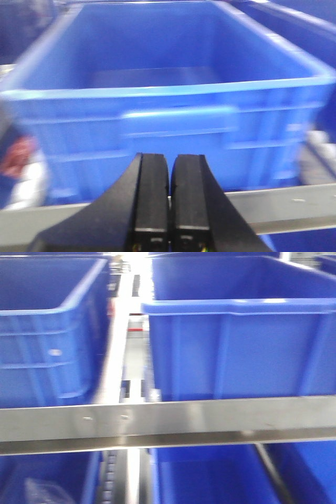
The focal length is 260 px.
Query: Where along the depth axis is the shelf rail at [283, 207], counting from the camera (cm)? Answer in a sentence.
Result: The photo places the shelf rail at [283, 207] at a depth of 33.9 centimeters.
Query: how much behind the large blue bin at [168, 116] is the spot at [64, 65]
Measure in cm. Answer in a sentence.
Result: The difference in camera distance, the spot at [64, 65] minus the large blue bin at [168, 116], is 15.5 centimeters.
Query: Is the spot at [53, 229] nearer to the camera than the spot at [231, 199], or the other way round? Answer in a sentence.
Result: Of the spot at [53, 229] and the spot at [231, 199], the one nearer the lens is the spot at [53, 229].
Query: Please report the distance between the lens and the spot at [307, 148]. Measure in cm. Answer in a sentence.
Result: From the look of it, the spot at [307, 148] is 43.8 centimeters from the camera.
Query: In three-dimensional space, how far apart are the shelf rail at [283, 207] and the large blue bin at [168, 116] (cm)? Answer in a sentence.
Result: Measured in 3D, the distance from the shelf rail at [283, 207] to the large blue bin at [168, 116] is 21.7 centimeters.
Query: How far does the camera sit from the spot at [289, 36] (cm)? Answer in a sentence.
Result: From the viewpoint of this photo, the spot at [289, 36] is 51.5 centimeters away.
